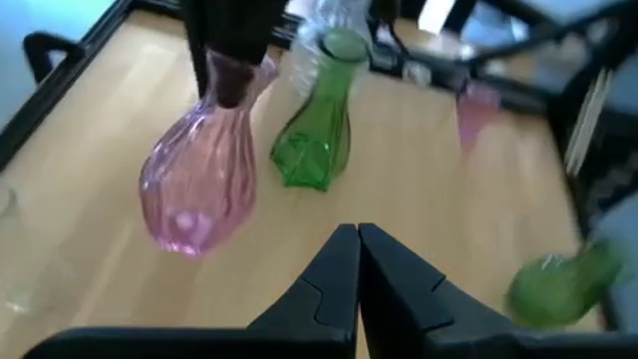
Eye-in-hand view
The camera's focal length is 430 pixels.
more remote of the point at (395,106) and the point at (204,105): the point at (395,106)
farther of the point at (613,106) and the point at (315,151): the point at (613,106)
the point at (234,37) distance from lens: 20 centimetres
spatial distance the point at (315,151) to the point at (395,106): 14 centimetres
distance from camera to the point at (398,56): 70 centimetres
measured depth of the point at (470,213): 57 centimetres
